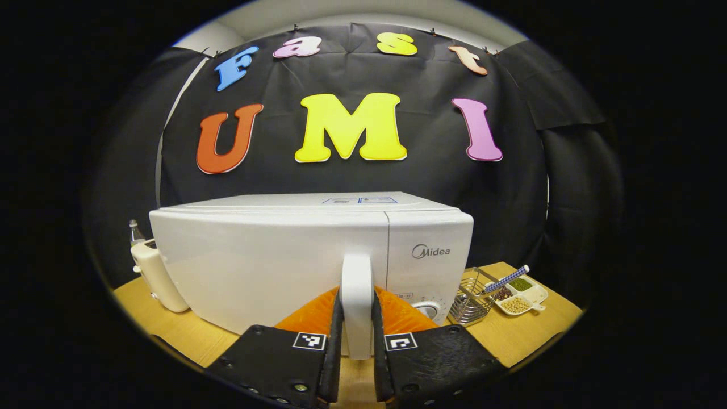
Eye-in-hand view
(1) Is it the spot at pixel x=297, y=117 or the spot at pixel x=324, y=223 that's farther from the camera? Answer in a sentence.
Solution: It's the spot at pixel x=297, y=117.
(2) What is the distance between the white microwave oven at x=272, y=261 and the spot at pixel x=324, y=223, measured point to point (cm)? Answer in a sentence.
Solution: It comes to 6.1 cm.
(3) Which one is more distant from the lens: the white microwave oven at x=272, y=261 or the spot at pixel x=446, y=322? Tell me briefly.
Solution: The spot at pixel x=446, y=322, I'd say.
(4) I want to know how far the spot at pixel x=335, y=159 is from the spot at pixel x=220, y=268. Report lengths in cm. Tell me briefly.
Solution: Best guess: 47.2 cm.
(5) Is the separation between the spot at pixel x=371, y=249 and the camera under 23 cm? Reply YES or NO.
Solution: YES
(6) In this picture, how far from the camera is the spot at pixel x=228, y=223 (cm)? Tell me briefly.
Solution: Around 13.4 cm.
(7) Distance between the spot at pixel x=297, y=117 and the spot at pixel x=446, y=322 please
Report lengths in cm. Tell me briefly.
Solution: Close to 74.8 cm.
